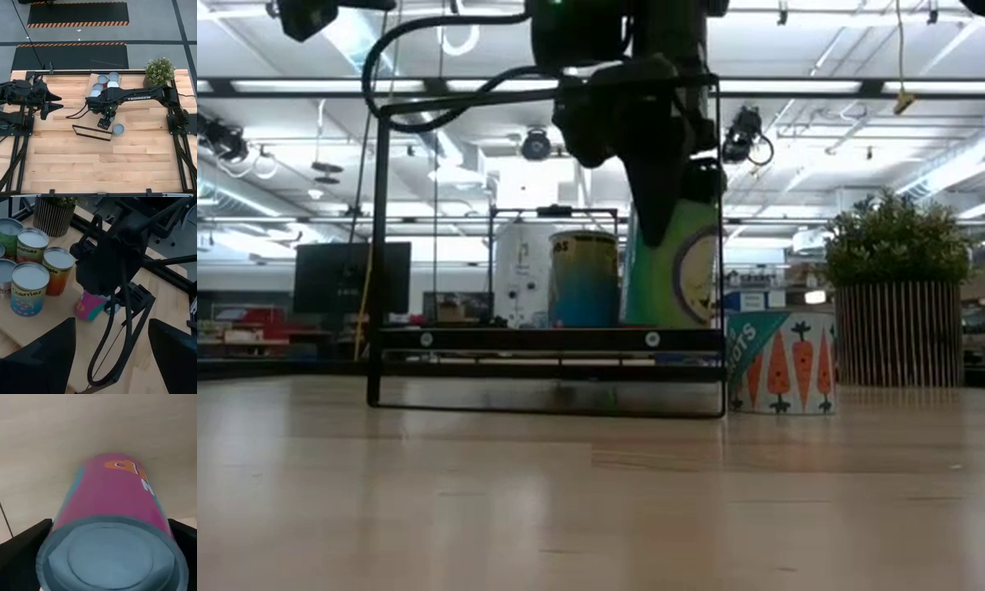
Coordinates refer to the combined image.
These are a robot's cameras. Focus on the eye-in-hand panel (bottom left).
the pale-wood shelf located at 53,434 depth (from camera): 157 mm
the round pink can located at 110,513-the point at 21,523 closer to camera: the round pink can located at 110,513
the point at 2,509 range from camera: 178 mm
closer to viewer the point at 30,396 vs the point at 60,565: the point at 60,565
the point at 72,541 z-depth: 78 mm
closer to camera (the point at 78,451 vs the point at 146,537): the point at 146,537
